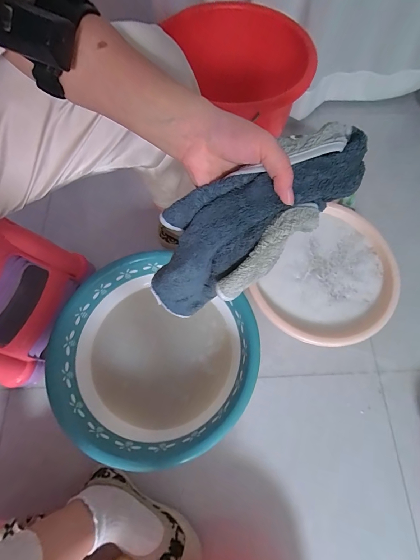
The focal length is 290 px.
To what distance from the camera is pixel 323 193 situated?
0.263 metres

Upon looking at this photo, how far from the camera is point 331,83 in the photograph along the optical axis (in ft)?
2.554

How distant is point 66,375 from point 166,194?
368 mm

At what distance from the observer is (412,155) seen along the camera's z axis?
87.3 cm

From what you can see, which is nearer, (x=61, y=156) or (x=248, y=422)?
(x=61, y=156)

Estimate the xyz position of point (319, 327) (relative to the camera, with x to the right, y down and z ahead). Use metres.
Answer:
(0.218, 0.093, 0.562)

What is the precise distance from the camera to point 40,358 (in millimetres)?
617

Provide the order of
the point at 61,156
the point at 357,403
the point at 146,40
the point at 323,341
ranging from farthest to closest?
the point at 357,403 → the point at 323,341 → the point at 61,156 → the point at 146,40

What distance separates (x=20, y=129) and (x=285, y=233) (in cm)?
30.5

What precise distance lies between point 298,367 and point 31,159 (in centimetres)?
60.2

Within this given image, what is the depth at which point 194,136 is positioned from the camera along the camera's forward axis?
0.239 m

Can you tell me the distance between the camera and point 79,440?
47.0cm

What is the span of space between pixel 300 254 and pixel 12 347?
591 mm

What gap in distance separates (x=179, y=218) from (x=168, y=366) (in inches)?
15.11

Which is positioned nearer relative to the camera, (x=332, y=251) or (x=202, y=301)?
(x=202, y=301)

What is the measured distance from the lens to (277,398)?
623 millimetres

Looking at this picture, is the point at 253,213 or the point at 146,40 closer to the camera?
the point at 253,213

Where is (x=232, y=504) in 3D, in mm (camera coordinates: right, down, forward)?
(46, 440, 578)

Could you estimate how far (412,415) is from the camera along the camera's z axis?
59.0cm

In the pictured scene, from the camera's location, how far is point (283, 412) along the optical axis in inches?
24.35

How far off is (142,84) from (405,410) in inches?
28.86

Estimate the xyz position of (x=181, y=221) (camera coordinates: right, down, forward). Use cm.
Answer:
(-3.0, -6.4, 30.7)

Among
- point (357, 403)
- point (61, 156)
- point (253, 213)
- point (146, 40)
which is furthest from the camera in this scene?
point (357, 403)
